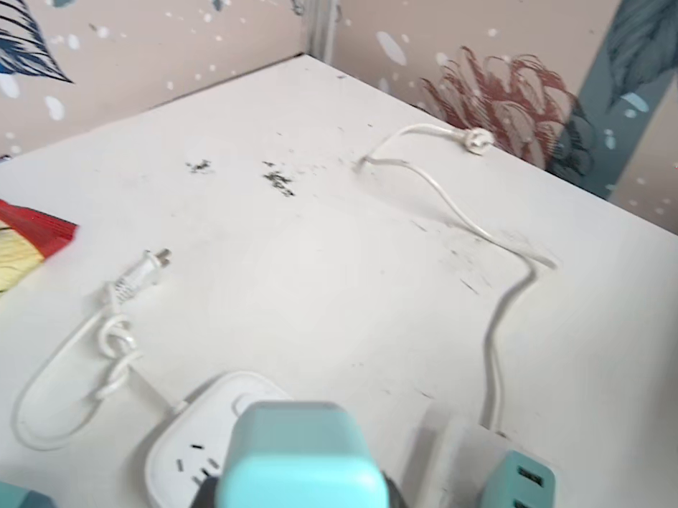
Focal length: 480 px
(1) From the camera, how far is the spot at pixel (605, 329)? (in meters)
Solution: 0.461 m.
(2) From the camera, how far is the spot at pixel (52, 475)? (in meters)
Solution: 0.295 m.
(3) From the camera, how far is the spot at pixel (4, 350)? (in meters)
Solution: 0.345 m.
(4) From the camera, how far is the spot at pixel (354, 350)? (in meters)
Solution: 0.398 m.
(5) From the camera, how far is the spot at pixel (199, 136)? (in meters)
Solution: 0.582 m.
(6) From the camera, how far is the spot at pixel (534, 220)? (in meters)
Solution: 0.561 m.
